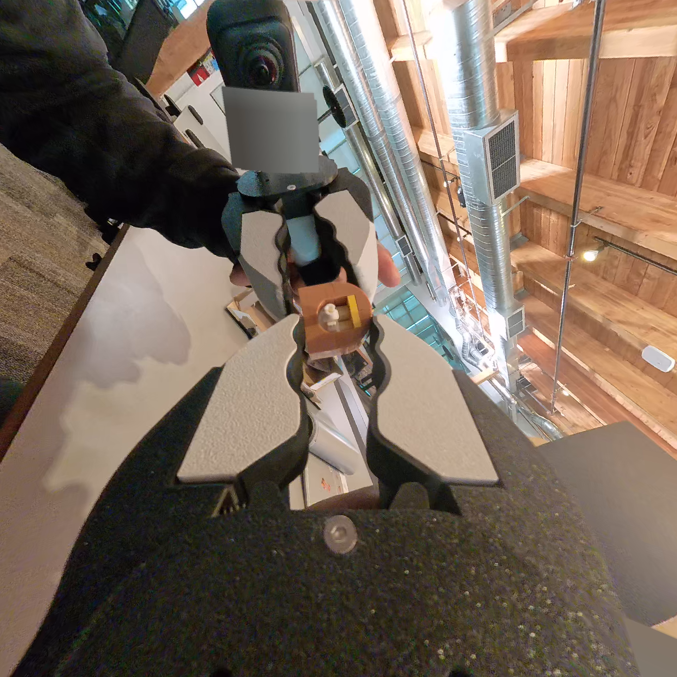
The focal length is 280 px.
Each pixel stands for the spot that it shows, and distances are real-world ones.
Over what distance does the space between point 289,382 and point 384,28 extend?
596.6cm

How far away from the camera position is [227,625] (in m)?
0.04

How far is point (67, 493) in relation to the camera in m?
0.17

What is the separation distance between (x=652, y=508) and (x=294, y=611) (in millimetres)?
835

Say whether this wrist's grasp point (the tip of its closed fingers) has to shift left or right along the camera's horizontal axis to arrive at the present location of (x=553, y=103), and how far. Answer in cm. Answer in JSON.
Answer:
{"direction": "right", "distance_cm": 195.0}

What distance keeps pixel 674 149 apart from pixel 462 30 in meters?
1.74

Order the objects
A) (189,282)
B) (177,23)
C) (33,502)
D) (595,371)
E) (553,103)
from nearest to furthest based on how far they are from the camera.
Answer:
(33,502) → (189,282) → (553,103) → (177,23) → (595,371)

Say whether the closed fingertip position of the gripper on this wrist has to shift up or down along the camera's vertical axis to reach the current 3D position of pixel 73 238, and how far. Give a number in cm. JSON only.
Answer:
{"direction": "up", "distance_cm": 49.6}

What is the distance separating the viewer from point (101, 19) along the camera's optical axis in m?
1.52

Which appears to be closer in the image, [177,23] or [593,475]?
[593,475]

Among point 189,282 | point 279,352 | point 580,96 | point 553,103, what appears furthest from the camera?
point 553,103

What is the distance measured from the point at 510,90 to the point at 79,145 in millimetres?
4039

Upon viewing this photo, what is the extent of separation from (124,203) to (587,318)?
210.09 inches

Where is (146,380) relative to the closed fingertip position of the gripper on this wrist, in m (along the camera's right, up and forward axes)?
(-0.176, -0.048, 0.116)

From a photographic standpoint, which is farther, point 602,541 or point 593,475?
point 593,475

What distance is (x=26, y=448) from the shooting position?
16.2 cm

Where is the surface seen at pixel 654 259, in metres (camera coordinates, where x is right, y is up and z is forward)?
(2.964, 0.740, 2.667)

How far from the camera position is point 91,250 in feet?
4.90

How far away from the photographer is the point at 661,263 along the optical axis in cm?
262.8

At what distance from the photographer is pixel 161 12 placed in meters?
1.53

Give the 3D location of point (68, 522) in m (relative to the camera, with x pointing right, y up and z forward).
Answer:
(-0.151, -0.103, 0.159)

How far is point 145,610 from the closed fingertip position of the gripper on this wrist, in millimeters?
117

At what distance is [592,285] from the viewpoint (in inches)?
132.80

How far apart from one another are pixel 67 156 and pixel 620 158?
3.64 meters

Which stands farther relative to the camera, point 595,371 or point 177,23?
point 595,371

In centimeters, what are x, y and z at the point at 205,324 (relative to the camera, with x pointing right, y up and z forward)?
(-18.7, 2.0, 40.0)

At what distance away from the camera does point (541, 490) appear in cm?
6.1
